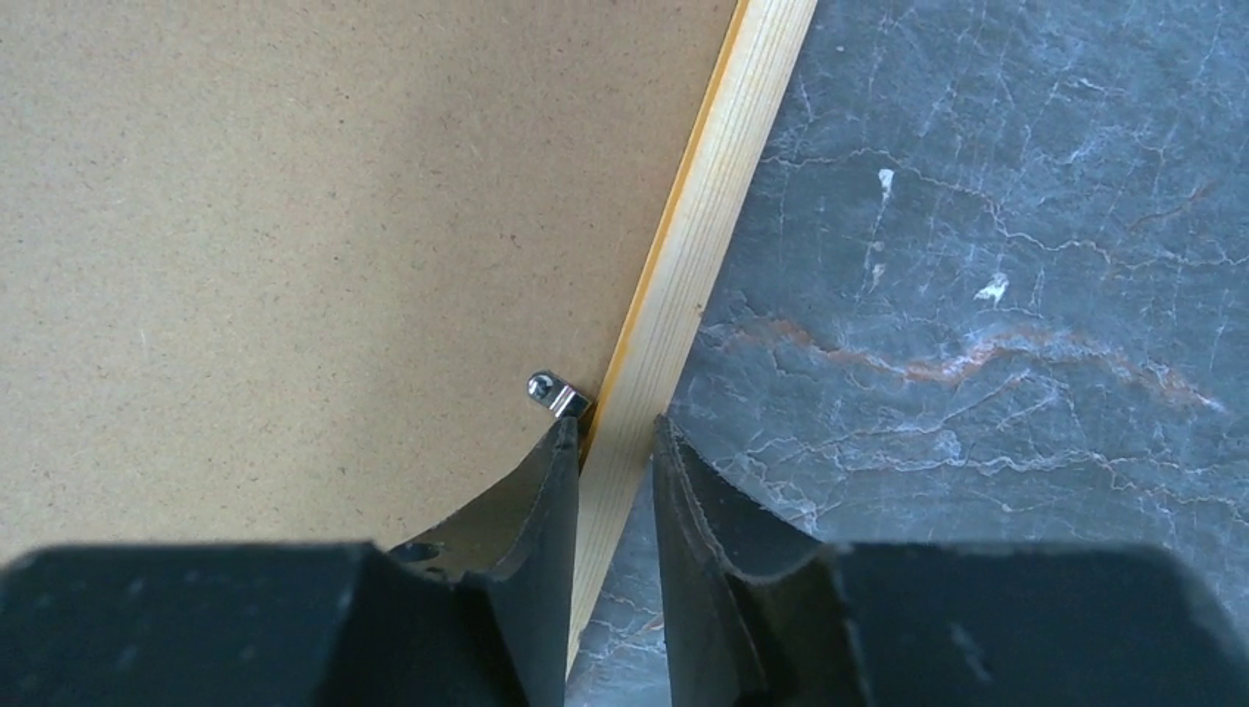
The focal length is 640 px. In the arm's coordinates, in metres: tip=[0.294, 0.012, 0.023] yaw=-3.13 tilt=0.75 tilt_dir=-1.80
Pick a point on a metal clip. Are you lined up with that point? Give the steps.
Metal clip: pixel (548, 389)
Spot straight below the gripper: (613, 425)
Gap right in the picture: about -0.014 m
Gap up in the picture: about 0.006 m
Picture right, in the arm's axes = (cos(yaw), sin(yaw)) = (cos(-3.13), sin(-3.13)) = (-1.000, -0.012)
Picture up, in the arm's axes = (-sin(yaw), cos(yaw)) = (0.012, -1.000)
Move = gap right * picture right + gap up * picture up = -0.014 * (-1.000, -0.012) + 0.006 * (0.012, -1.000) = (0.014, -0.006) m
New position = tip + move = (0.294, 0.012) + (0.014, -0.006) = (0.308, 0.006) m
Distance to move = sqrt(0.014^2 + (-0.006)^2) = 0.015 m
Lined up (within 0.02 m)? 0.015 < 0.02, so yes
